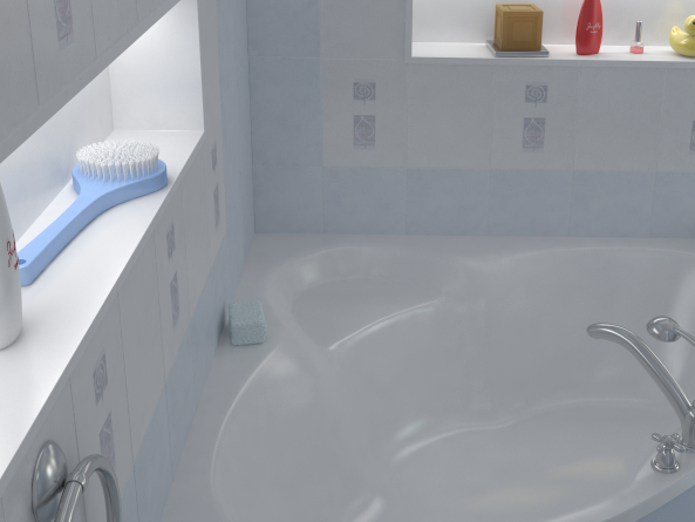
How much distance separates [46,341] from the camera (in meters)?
1.43

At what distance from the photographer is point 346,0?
2.92 m

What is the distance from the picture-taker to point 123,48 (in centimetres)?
160

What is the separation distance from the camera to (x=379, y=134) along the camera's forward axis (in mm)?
3081

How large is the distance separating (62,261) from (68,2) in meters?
0.47

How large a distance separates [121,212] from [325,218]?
1385 mm

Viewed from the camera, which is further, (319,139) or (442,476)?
(319,139)

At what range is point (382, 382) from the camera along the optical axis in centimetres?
288

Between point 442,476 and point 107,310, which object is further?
point 442,476

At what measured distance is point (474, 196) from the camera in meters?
3.15

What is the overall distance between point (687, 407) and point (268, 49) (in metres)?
1.56

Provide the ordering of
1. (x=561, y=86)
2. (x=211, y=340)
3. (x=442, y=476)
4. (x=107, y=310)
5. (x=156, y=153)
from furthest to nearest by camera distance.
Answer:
(x=561, y=86) → (x=442, y=476) → (x=211, y=340) → (x=156, y=153) → (x=107, y=310)

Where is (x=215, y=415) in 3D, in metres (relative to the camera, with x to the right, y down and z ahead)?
(-0.28, 0.33, 2.29)

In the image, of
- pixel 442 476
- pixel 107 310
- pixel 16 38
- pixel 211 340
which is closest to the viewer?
pixel 16 38

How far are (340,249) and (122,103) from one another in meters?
1.02

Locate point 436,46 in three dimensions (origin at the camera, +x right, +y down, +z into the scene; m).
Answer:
(0.27, -0.65, 3.11)

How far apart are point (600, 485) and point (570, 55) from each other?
1223 mm

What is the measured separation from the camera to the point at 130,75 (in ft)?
7.41

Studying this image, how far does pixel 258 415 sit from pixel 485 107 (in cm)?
119

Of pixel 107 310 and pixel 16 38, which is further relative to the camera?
pixel 107 310

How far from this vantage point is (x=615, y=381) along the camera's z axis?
3.12 meters

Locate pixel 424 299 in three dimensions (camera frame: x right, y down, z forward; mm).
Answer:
(224, 111, 2996)

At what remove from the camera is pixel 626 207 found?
3.14 m
